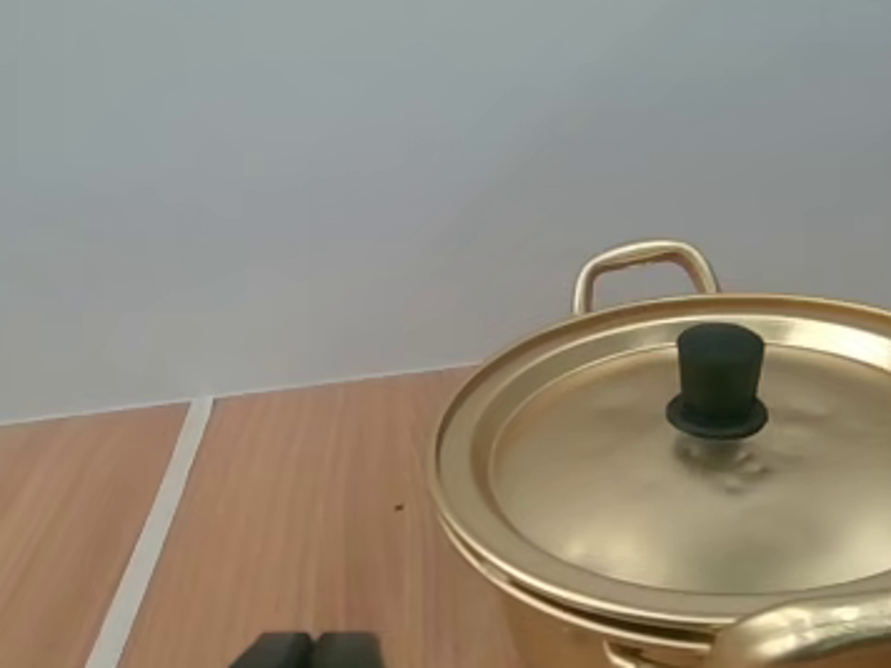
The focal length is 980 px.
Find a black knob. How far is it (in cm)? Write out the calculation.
Pixel: (717, 406)
Edges: (717, 323), (717, 439)
Size in the image = 439 − 323 = 116 px
Physical size ≈ 3.1 cm
Depth = focal length × physical size / size in the image = 980 × 3.1 / 116 = 26.2 cm
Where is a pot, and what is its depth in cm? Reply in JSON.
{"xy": [744, 571], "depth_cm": 22.6}
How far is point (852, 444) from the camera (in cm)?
25.9
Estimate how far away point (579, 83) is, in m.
0.422
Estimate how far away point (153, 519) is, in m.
0.409
